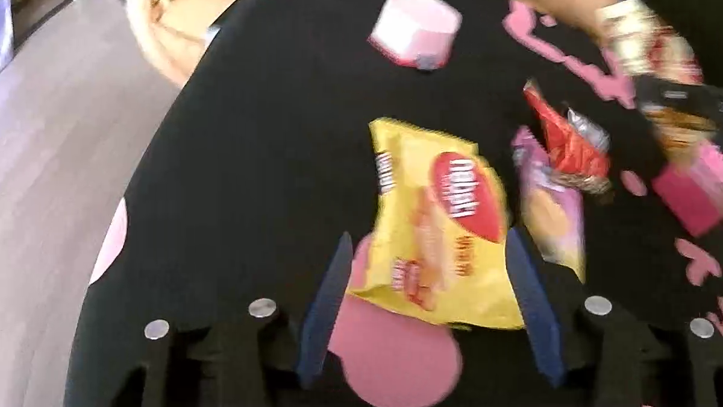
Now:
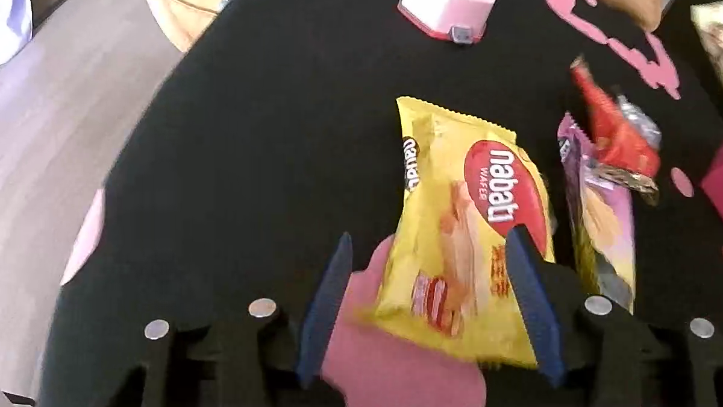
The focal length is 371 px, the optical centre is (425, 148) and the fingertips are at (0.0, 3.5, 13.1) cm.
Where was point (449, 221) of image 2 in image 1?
[418, 217]
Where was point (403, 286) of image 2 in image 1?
[383, 269]
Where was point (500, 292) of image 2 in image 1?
[467, 273]
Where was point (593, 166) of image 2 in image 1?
[549, 173]
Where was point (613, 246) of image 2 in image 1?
[564, 238]
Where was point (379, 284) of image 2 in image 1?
[364, 269]
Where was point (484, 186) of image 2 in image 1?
[446, 189]
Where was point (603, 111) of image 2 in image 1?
[554, 125]
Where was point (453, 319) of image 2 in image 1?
[427, 294]
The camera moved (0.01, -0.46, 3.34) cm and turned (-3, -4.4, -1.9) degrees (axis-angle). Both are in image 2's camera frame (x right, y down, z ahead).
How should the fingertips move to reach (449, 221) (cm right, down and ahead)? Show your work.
In image 1: (418, 217)
Lens distortion: small
With the camera's turn undone = (418, 217) rotated by (3, 4.4, 1.9) degrees = (445, 197)
Parallax in y = 197 - 221 = -24 px
Pixels from centre = 197 - 148 = 49 px
Depth = (focal length * move down - pixels from centre * move ahead) / parallax = (371 * (-0.46) - 49 * 3.34) / (-24) = (-170.66 - 163.66) / (-24) = -334.32 / (-24) = 13.9 cm
Right of the camera = (x - centre x) * depth / focal length = (449 - 425) * 13.9 / 371 = 0.9 cm
Down from the camera = (y - centre y) * depth / focal length = (221 - 148) * 13.9 / 371 = 2.7 cm
From the fingertips = (right, down, depth) - fingertips = (0.9, 2.7, 13.9) - (0.0, 3.5, 13.1) = (0.9, -0.8, 0.8) cm
Between the fingers? maybe
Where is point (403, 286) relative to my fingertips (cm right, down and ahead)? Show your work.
In image 1: (383, 269)
Lens distortion: small
With the camera's turn undone = (383, 269) rotated by (3, 4.4, 1.9) degrees = (409, 246)
Parallax in y = 246 - 286 = -40 px
Pixels from centre = 246 - 148 = 98 px
Depth = (focal length * move down - pixels from centre * move ahead) / parallax = (371 * (-0.46) - 98 * 3.34) / (-40) = (-170.66 - 327.32) / (-40) = -497.98 / (-40) = 12.4 cm
Right of the camera: about -0.8 cm
Down from the camera: about 4.9 cm
From the fingertips = (right, down, depth) - fingertips = (-0.8, 4.9, 12.4) - (0.0, 3.5, 13.1) = (-0.8, 1.4, -0.7) cm
Between the fingers? maybe
